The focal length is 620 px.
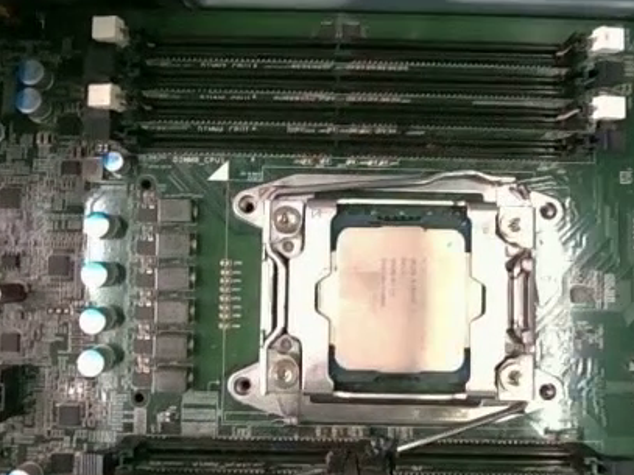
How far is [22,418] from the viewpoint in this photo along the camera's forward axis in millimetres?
191

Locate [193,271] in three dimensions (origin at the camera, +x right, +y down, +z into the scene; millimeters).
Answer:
(-38, 11, 192)

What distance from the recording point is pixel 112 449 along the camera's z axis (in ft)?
0.59

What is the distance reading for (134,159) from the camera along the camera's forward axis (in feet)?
0.64

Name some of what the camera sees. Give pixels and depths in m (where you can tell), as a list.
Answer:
- thin wire lever (472, 424)
- metal-framed socket (276, 306): 0.189 m
- cpu (399, 295): 0.186 m

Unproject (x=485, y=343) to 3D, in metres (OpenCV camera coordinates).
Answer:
(0.051, 0.032, 0.186)

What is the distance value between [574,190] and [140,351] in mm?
146

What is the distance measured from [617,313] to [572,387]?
2.7 centimetres

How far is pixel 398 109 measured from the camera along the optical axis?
7.67 inches

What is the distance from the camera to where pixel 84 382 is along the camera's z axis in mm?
192

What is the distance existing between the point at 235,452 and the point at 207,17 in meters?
0.14

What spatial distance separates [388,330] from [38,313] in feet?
0.36

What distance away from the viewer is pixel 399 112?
0.20 m

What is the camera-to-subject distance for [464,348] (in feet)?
0.61

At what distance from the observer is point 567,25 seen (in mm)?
197
